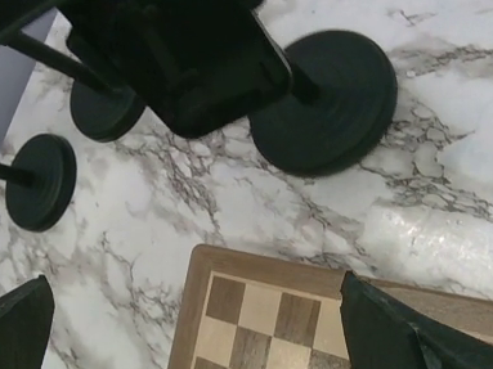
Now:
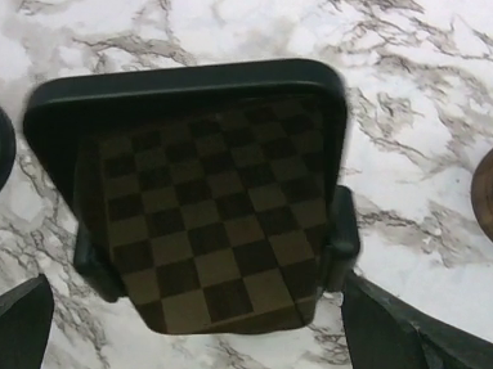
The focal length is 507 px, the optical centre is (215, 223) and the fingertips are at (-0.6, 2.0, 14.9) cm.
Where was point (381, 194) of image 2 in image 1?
[458, 31]
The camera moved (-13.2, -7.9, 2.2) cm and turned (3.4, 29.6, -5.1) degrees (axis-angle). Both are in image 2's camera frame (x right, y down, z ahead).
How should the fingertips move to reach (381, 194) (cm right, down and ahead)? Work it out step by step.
Match in image 1: (458, 31)
Lens distortion: small
Without the rotation = (458, 31) rotated by (-3.4, -29.6, 5.1) degrees = (191, 91)
Shift in x = 191 - 381 = -190 px
Pixels from centre = 191 - 215 = -24 px
Depth = (focal length * move right - pixels from centre * move ahead) / shift = (507 * (-13.2) - (-24) * 2.2) / (-190) = (-6692.4 - (-52.8)) / (-190) = -6639.6 / (-190) = 34.9 cm
Right of the camera = (x - centre x) * depth / focal length = (381 - 215) * 34.9 / 507 = 11.4 cm
Down from the camera = (y - centre y) * depth / focal length = (194 - 223) * 34.9 / 507 = -2.0 cm
From the fingertips = (right, down, depth) - fingertips = (11.4, -2.0, 34.9) - (-0.6, 2.0, 14.9) = (12.0, -4.0, 20.0) cm
Between the fingers? no
